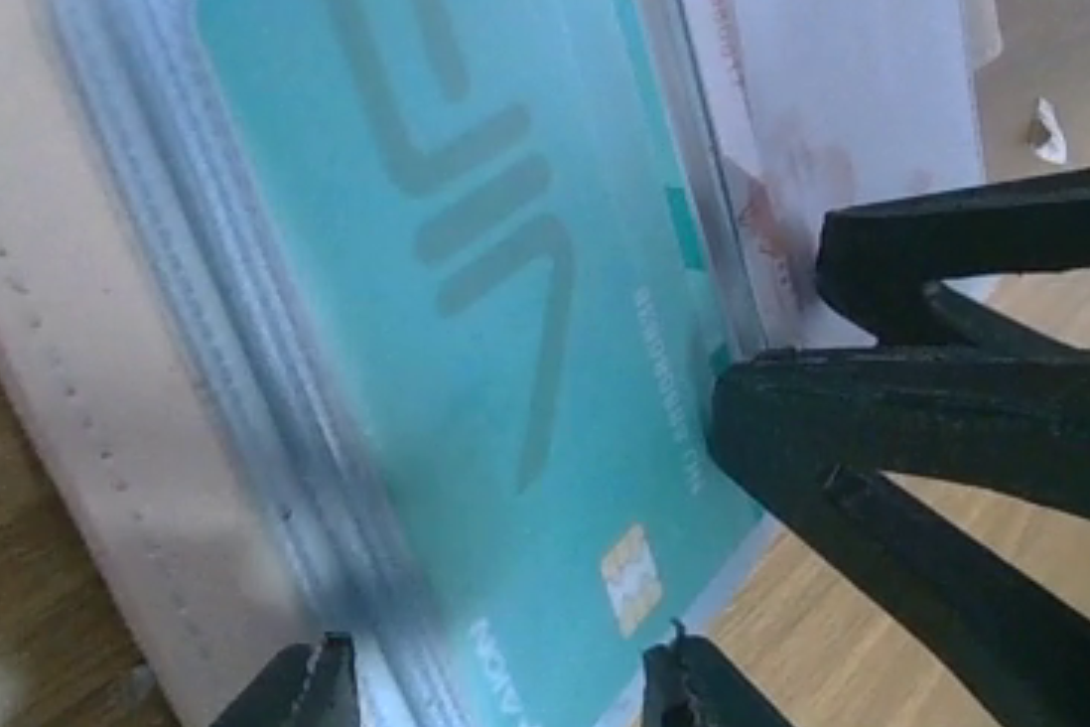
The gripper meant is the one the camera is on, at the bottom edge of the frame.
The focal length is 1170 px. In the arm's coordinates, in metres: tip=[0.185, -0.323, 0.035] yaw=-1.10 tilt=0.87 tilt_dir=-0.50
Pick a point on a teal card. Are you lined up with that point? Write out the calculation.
Teal card: at (439, 72)
Spot straight below the gripper: (379, 673)
Gap right in the picture ≈ 0.005 m
Gap up in the picture ≈ 0.056 m
Picture right, in the arm's axes = (cos(yaw), sin(yaw)) = (cos(-1.10), sin(-1.10)) = (0.454, -0.891)
Picture up, in the arm's axes = (-sin(yaw), cos(yaw)) = (0.891, 0.454)
Move = gap right × picture right + gap up × picture up = 0.005 × (0.454, -0.891) + 0.056 × (0.891, 0.454) = (0.052, 0.021) m
Goal = tip + move = (0.185, -0.323) + (0.052, 0.021) = (0.237, -0.302) m
Distance to move = √(0.052² + 0.021²) = 0.056 m
Lined up (within 0.02 m)? 0.056 ≥ 0.02, so no
